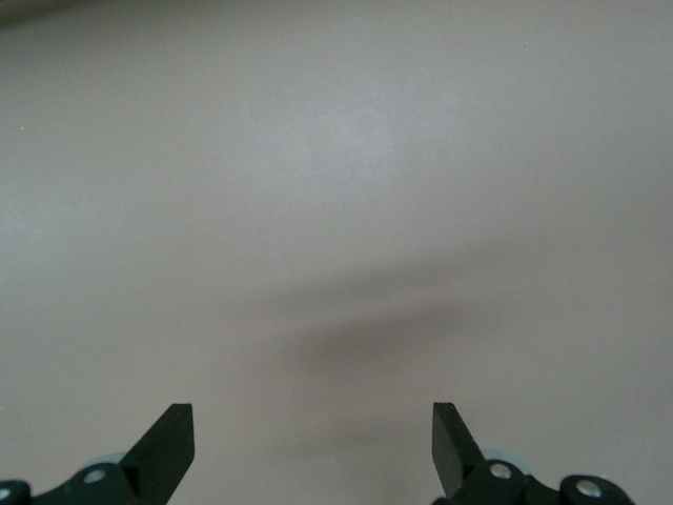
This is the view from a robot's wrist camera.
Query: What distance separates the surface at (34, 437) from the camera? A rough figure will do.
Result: approximately 0.62m
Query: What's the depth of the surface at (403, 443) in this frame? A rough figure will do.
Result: approximately 0.59m
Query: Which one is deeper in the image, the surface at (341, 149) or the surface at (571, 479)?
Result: the surface at (341, 149)
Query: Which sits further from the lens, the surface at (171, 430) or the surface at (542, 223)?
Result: the surface at (542, 223)
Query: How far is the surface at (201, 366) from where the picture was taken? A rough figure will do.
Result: approximately 0.59m
